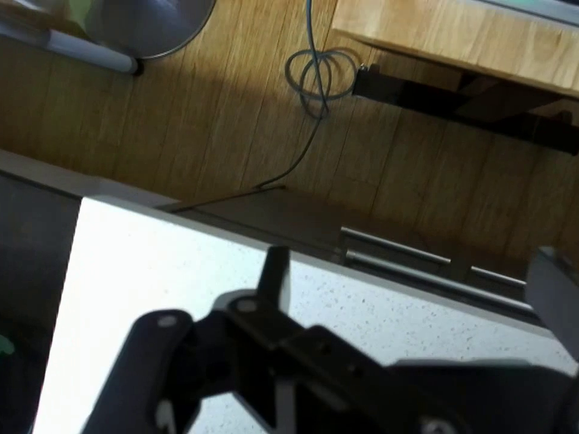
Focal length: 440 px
Q: How far is point <539, 215> from me, looking through this camera? (Unit: m)
A: 1.21 m
Q: In this picture, how far from the camera is point <94, 52>? (Unit: m)
A: 1.36 m
Q: distance from point <36, 166> to point <94, 52>? (Unit: m)
A: 0.38 m
Q: Distance of point <365, 107> relative to point <150, 29>? (Unit: m)
A: 0.70 m
Q: Give me the depth of point <150, 29>. (Unit: m)
A: 1.38 m
Q: How far is it from point <539, 215> over to point <291, 99>? (Unit: m)
A: 0.80 m
Q: Checking: how far is point <291, 99> from my camera right now? (Unit: m)
A: 1.33 m
